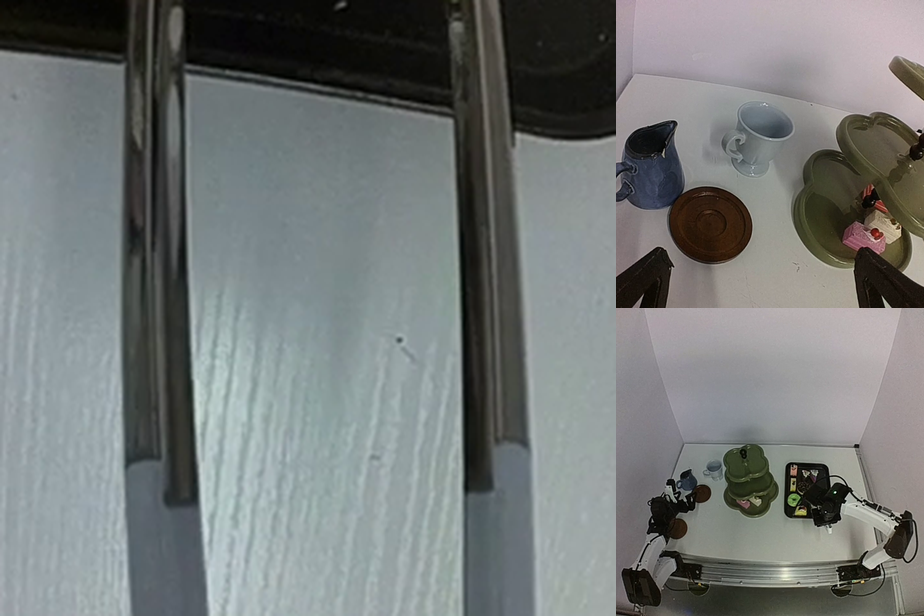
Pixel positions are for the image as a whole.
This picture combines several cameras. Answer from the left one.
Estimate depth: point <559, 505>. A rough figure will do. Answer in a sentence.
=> The depth is 248 mm.
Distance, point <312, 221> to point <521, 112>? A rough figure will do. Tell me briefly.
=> Around 58 mm.
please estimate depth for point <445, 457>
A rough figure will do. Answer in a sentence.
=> Its depth is about 241 mm.
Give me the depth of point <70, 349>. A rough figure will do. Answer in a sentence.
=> It's 227 mm away.
